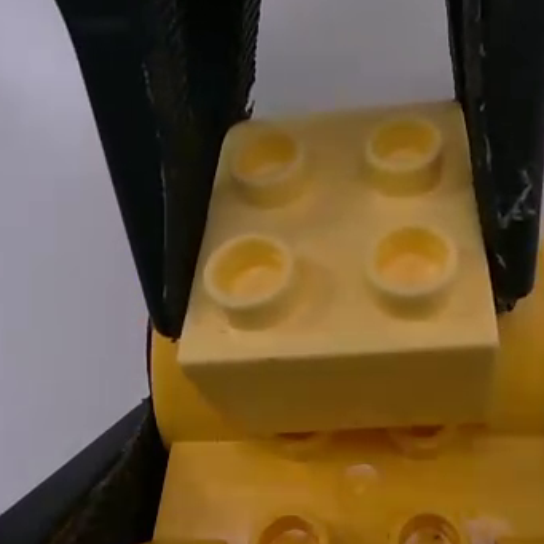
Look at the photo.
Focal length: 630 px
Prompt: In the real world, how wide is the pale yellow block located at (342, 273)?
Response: 3.1 centimetres.

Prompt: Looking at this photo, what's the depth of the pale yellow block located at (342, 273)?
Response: 6.7 centimetres.

